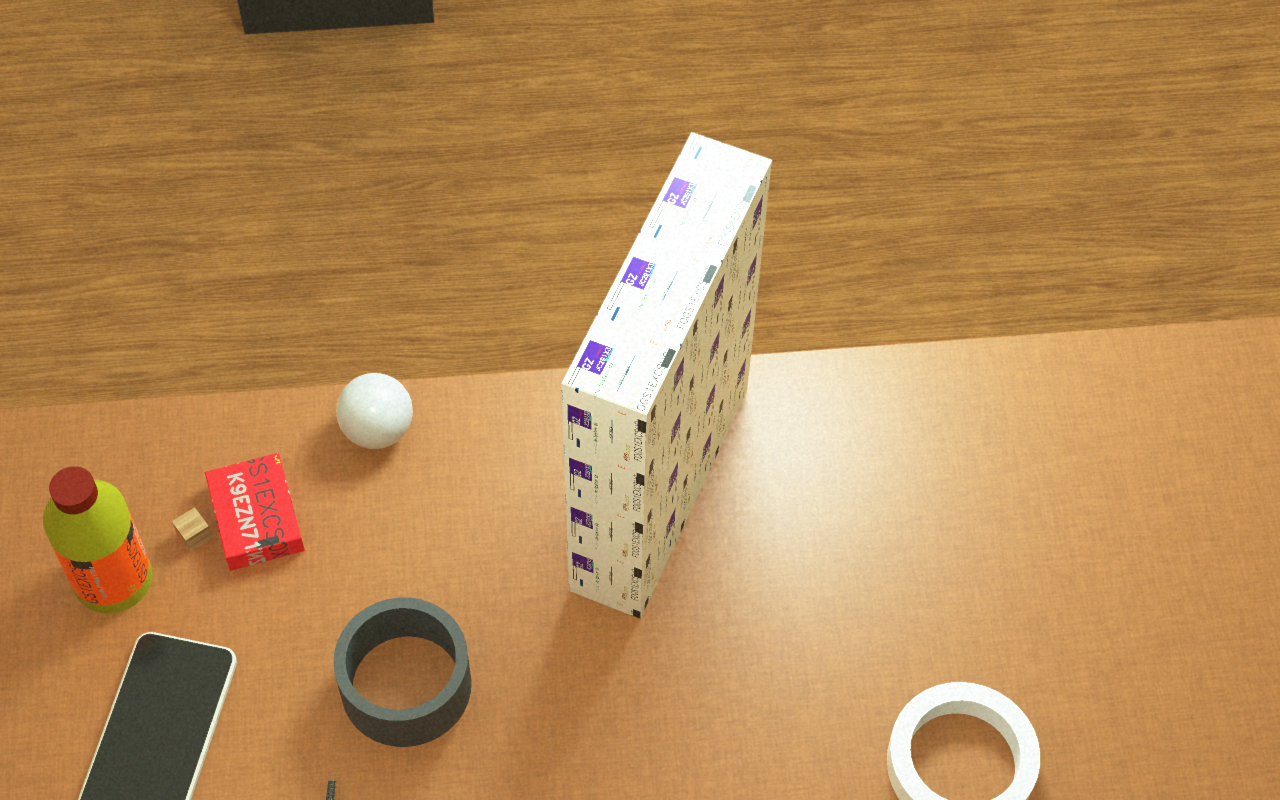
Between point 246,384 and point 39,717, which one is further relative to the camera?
point 246,384

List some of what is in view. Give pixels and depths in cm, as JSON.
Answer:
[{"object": "bottle", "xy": [96, 541], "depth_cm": 148.2}]

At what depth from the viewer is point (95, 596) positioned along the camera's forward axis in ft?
5.064

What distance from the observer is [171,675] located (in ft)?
5.037

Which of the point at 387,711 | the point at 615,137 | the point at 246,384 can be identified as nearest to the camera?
the point at 387,711

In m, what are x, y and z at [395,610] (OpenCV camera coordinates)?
(-0.171, 0.147, 1.522)

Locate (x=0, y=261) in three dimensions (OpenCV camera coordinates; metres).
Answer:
(-0.817, -0.177, 2.777)

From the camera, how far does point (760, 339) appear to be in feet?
8.960

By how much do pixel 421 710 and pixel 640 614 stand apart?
0.180 metres

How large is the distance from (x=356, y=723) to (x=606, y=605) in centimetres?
19.9

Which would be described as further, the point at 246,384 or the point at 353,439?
the point at 246,384

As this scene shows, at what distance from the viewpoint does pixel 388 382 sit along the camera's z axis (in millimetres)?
1609

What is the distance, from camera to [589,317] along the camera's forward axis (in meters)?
2.745

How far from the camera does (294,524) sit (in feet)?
5.189

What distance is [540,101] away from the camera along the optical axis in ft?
9.577

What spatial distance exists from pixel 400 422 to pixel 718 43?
1485 mm

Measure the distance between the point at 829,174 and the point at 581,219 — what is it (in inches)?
13.15

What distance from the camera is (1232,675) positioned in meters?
1.554
